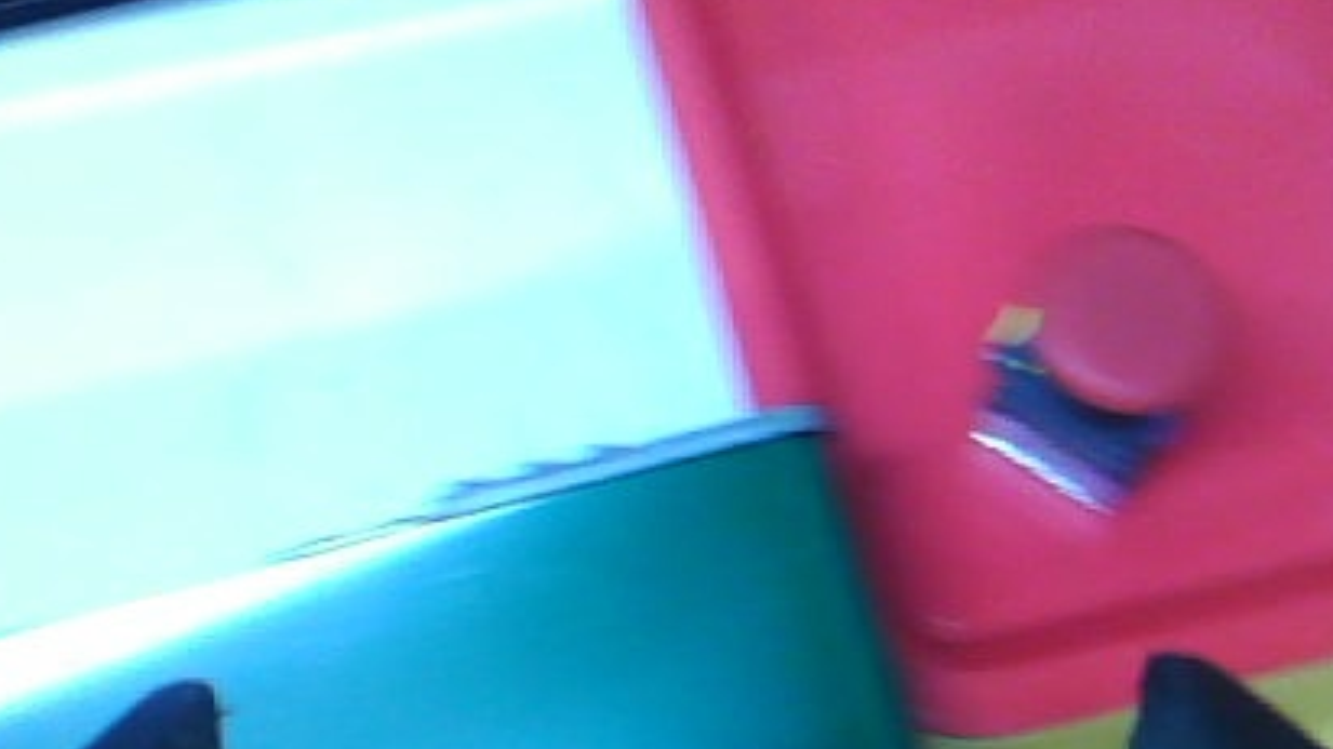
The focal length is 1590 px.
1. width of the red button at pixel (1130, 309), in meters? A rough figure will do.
Approx. 0.03 meters
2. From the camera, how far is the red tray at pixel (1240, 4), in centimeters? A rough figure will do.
Approx. 42 centimeters
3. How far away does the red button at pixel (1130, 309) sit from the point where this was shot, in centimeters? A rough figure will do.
Approx. 31 centimeters
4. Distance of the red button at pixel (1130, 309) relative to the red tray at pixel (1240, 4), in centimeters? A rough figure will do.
Approx. 15 centimeters
